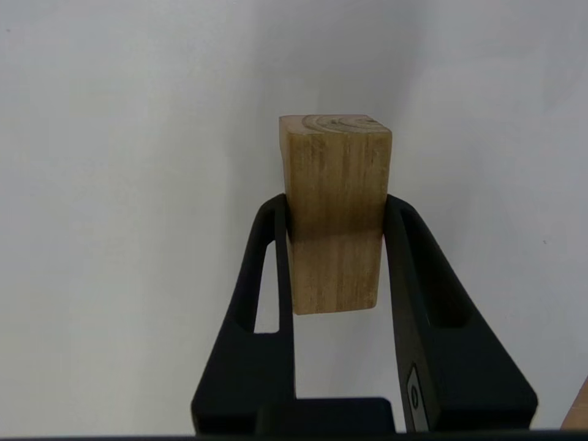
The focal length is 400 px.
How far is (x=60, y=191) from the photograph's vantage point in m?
0.162

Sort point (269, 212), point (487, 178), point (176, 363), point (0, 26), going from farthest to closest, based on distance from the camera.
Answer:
point (176, 363) → point (487, 178) → point (0, 26) → point (269, 212)

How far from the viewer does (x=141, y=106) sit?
0.502 feet

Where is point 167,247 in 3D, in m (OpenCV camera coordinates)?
(-0.055, 0.012, 0.174)

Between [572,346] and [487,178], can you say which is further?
[572,346]

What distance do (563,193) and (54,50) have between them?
8.67 inches

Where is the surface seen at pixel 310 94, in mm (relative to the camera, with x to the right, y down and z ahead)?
(7, -50, 156)

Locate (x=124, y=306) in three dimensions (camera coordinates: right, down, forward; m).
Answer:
(-0.077, 0.040, 0.183)

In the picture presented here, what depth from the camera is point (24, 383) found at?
0.640 feet

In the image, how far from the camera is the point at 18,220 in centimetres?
16.6

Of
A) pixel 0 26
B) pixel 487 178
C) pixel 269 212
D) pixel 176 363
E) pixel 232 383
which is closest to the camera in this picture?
pixel 232 383

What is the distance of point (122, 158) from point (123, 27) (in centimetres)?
4.8

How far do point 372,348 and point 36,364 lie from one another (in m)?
0.164

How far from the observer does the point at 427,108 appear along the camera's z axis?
161 mm

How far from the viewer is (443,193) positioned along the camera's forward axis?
0.572ft

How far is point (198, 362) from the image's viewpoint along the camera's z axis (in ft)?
0.649

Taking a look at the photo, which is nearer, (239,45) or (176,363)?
(239,45)

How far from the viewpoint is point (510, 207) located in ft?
0.589

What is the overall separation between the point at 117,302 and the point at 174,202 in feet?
0.184

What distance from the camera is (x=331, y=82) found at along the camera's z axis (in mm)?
155

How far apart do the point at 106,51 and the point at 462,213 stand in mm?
160

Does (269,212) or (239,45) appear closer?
(269,212)

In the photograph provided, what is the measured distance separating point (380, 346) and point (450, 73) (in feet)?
0.439
